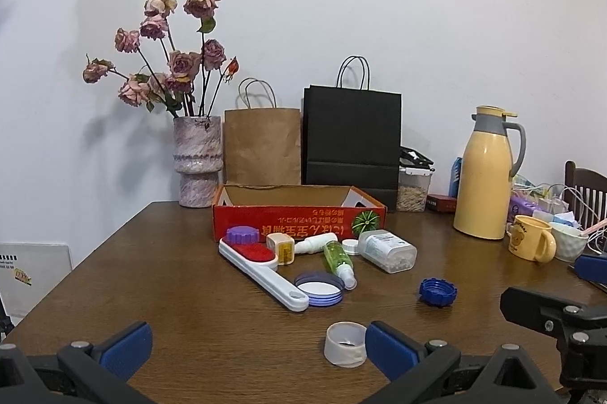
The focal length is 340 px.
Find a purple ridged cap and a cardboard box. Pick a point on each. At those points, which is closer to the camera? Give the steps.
Purple ridged cap: at (240, 234), depth ≈ 51.6 cm
Cardboard box: at (300, 212), depth ≈ 59.2 cm
Comparison: 51.6 < 59.2
Closer: purple ridged cap
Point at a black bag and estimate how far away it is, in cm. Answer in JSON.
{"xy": [352, 129], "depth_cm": 79.1}
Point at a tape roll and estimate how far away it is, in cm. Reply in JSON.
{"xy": [344, 348], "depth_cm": 28.6}
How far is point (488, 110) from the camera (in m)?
0.588
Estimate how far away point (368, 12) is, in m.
0.768
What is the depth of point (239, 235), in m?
0.516
